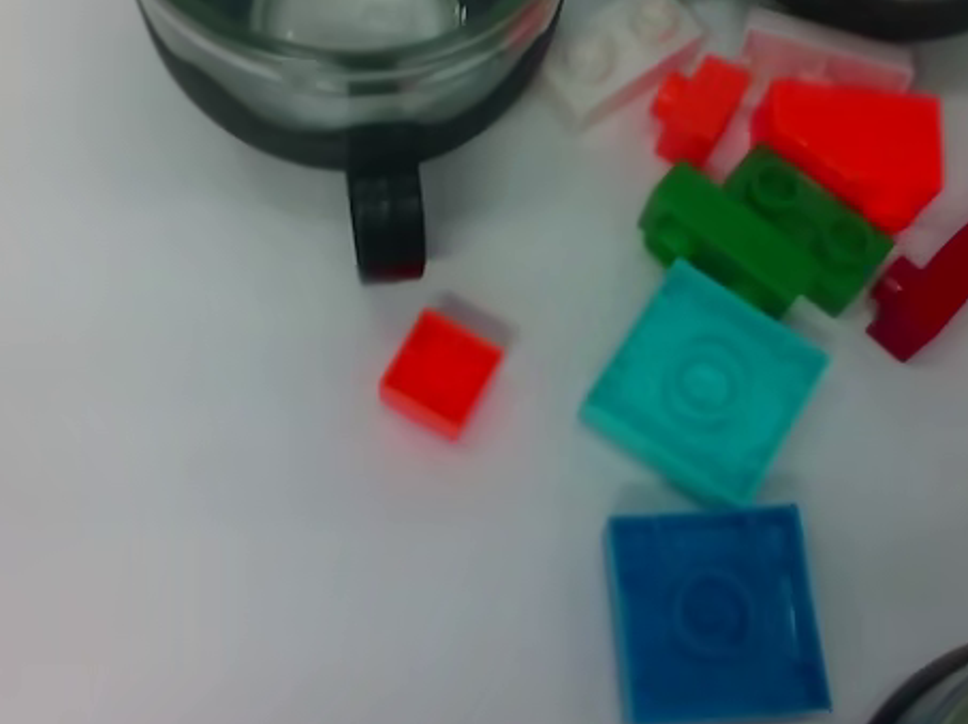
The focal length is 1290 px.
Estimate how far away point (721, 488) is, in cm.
21.0
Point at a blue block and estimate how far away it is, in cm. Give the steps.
Position in the image: (716, 611)
Edge pixels: (615, 626), (812, 607)
Apparent span = √((812 - 615)² + (626 - 607)²) = 198 px
True span ≈ 3.2 cm
Depth = focal length × true span / apparent span = 1290 × 3.2 / 198 = 20.8 cm
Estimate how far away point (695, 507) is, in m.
0.219
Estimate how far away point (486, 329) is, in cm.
22.7
